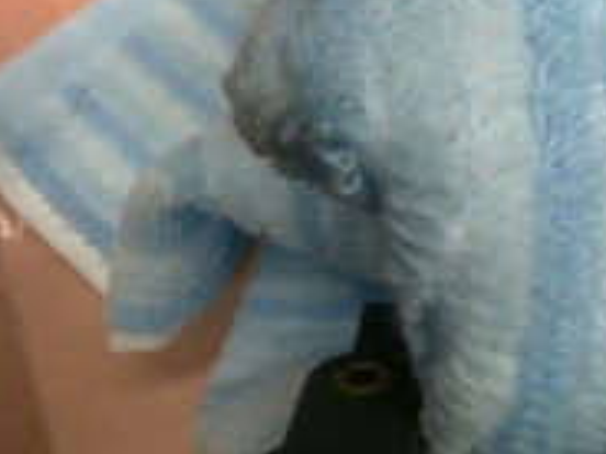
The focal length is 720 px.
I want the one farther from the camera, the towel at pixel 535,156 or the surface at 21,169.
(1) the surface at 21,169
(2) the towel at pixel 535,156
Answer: 1
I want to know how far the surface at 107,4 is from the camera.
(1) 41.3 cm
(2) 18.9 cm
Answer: 2
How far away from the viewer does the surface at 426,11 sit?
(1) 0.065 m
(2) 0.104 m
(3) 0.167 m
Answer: 1
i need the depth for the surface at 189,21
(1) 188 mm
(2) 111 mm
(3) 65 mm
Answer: 1
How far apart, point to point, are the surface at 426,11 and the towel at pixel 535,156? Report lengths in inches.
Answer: 0.7 in
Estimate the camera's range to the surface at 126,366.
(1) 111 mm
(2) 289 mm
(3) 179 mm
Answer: 3
